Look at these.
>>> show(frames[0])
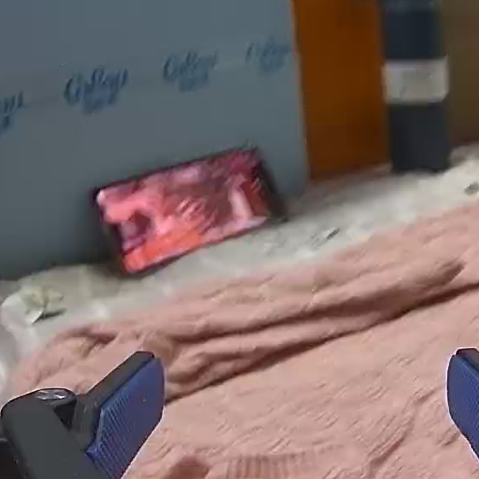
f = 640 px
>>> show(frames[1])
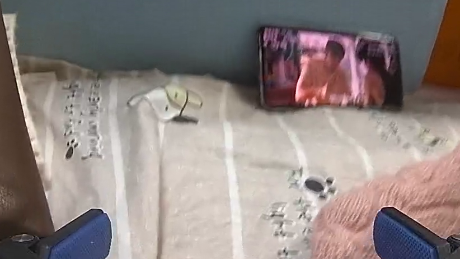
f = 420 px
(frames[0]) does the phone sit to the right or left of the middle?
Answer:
left
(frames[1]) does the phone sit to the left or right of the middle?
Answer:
right
